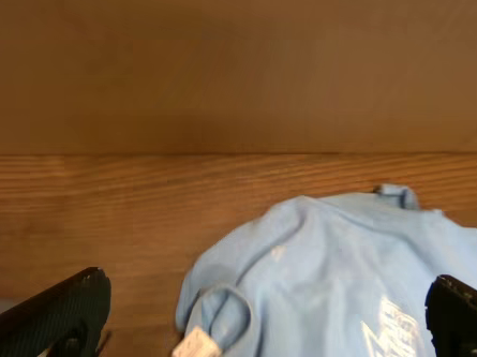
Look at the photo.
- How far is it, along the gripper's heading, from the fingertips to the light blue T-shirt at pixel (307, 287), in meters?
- Approx. 0.168 meters.
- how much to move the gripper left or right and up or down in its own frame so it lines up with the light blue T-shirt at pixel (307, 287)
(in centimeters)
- Right by 3.4 centimeters, then down by 17.1 centimeters.
